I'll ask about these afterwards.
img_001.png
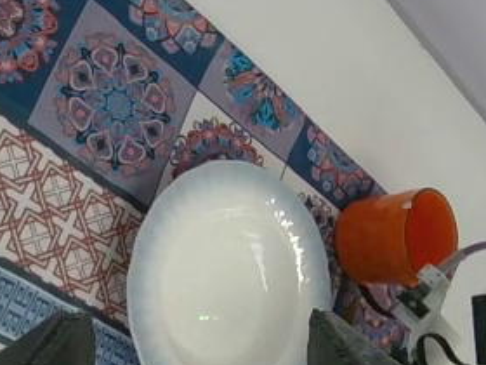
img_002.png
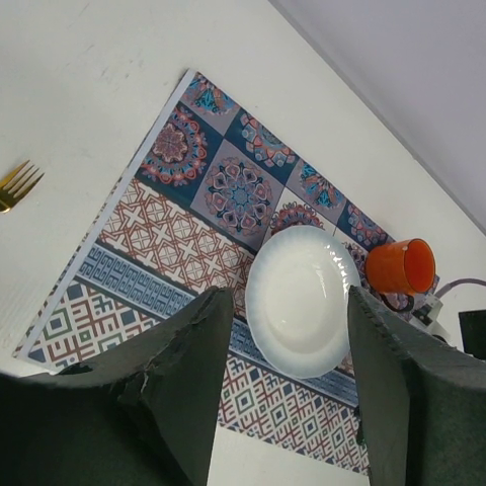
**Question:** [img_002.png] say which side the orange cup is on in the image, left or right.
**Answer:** Right.

